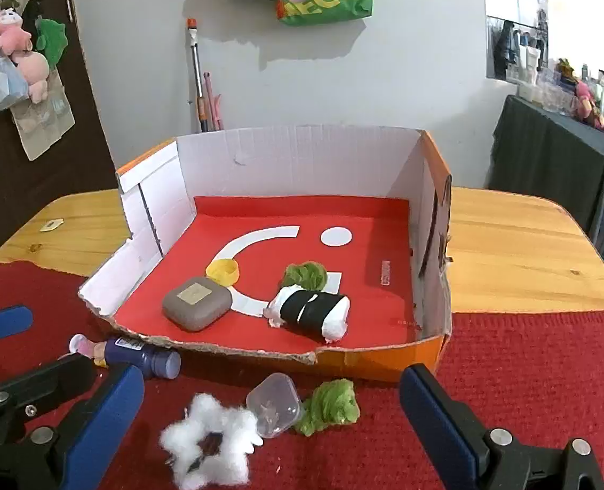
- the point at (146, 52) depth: 45.6in.
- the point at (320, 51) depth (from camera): 43.5in.
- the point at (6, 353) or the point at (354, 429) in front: The point at (354, 429).
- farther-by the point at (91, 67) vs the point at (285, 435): 40.4in.
